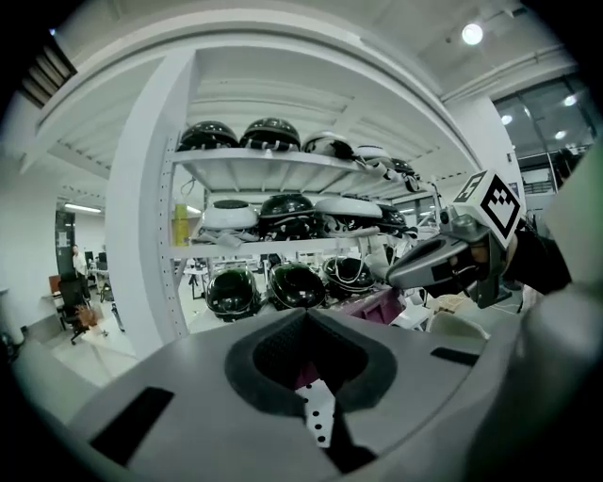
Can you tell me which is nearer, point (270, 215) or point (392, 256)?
point (270, 215)

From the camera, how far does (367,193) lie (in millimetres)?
1354

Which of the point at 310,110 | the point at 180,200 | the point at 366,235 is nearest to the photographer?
the point at 180,200

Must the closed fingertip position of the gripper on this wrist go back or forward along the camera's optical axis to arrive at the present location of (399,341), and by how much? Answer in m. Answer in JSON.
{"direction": "back", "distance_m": 0.060}

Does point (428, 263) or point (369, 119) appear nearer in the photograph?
point (428, 263)

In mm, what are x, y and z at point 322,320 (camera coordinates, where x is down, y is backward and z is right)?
(55, -88, 13)

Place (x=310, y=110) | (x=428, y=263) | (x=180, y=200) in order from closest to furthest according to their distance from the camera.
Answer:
(x=428, y=263)
(x=180, y=200)
(x=310, y=110)

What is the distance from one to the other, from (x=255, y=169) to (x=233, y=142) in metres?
0.191

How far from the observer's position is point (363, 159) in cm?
71.7

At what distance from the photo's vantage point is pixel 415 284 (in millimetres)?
140

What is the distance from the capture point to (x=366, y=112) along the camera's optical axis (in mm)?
1172

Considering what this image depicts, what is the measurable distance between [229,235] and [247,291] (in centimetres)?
41.6

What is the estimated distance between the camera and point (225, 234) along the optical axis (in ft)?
1.695

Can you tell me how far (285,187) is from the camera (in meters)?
1.104

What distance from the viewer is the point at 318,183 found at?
3.418 ft

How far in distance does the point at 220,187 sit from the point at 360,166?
997 millimetres

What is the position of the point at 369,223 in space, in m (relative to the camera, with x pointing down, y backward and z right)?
(-0.082, -0.737, 0.364)

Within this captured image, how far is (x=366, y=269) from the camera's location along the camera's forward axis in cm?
89.2

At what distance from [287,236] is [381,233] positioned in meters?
0.579

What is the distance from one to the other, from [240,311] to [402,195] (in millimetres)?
1742

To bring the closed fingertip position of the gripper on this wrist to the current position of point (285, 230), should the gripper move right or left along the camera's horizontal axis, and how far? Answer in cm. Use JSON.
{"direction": "left", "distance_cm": 8.5}

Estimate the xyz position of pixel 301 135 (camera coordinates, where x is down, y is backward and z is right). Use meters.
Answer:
(-1.451, -1.738, -0.031)

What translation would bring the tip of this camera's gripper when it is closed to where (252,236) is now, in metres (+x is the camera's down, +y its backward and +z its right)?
(-0.062, -0.519, -0.242)

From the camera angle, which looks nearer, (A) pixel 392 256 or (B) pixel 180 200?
(B) pixel 180 200

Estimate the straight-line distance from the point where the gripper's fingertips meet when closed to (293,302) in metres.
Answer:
0.674

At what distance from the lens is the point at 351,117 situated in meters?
1.287

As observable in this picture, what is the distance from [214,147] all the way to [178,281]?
62.1 centimetres
